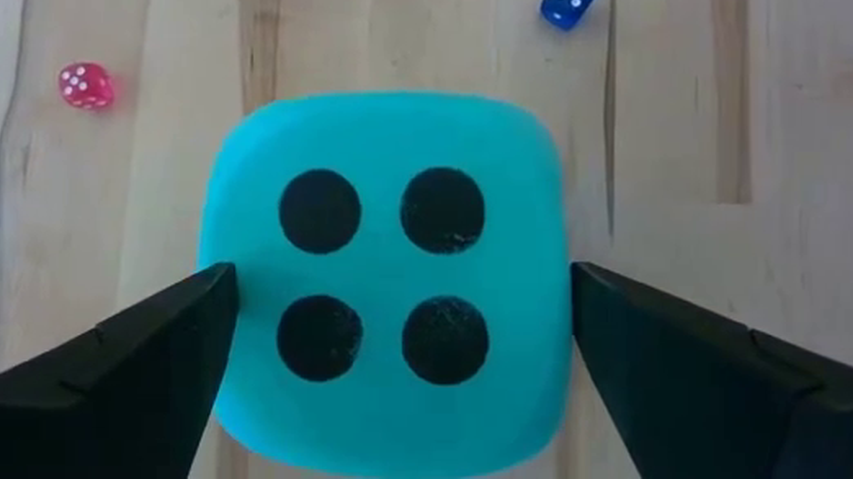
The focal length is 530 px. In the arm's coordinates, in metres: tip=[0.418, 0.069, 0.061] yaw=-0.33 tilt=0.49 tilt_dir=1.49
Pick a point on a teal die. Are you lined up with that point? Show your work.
Teal die: pixel (383, 298)
Spot straight below the gripper: (406, 282)
Error right in the picture ≈ -0.004 m
Error up in the picture ≈ -0.004 m
Picture right, in the arm's axes = (cos(yaw), sin(yaw)) = (cos(-0.33), sin(-0.33)) = (0.946, -0.324)
Picture up, in the arm's axes = (-sin(yaw), cos(yaw)) = (0.324, 0.946)
Move = error right · picture right + error up · picture up = -0.004 · (0.946, -0.324) + (-0.004) · (0.324, 0.946) = (-0.005, -0.002) m
New position = tip + move = (0.418, 0.069) + (-0.005, -0.002) = (0.413, 0.067) m
Length of the move = √((-0.005)² + (-0.002)²) = 0.005 m
Lined up (within 0.02 m)? 0.005 < 0.02, so yes
